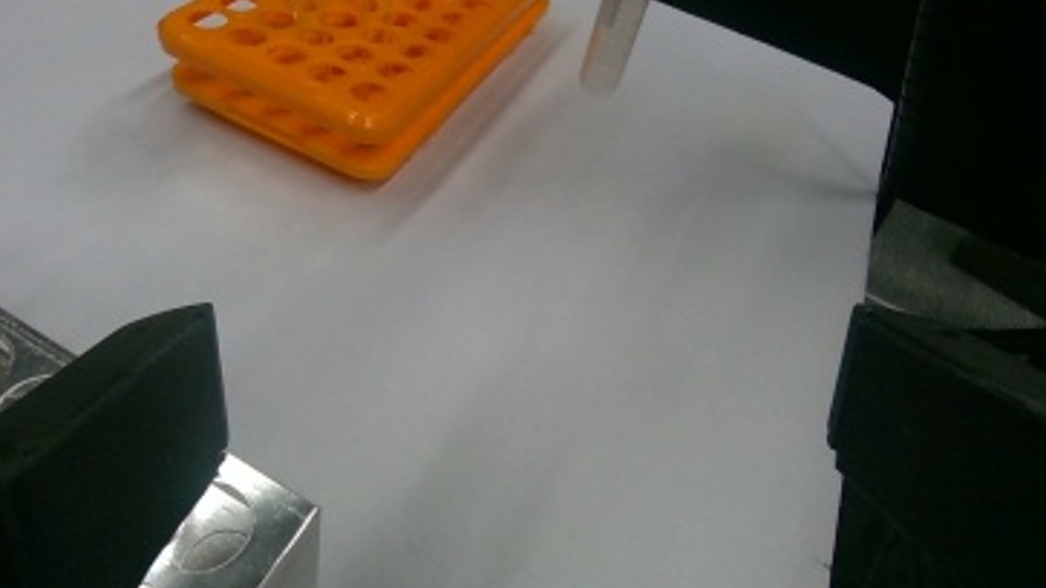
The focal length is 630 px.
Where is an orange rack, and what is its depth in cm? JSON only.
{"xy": [341, 73], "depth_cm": 29.0}
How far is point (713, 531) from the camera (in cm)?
22.9
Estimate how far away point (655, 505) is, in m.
0.231
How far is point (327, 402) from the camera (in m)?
0.234
